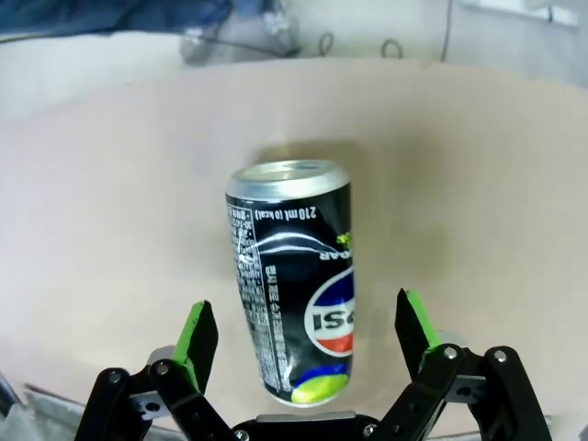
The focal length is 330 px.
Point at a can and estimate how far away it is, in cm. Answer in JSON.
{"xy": [288, 207], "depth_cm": 11.9}
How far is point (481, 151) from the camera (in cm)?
14.4
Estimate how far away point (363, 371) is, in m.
0.21
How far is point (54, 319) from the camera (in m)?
0.24
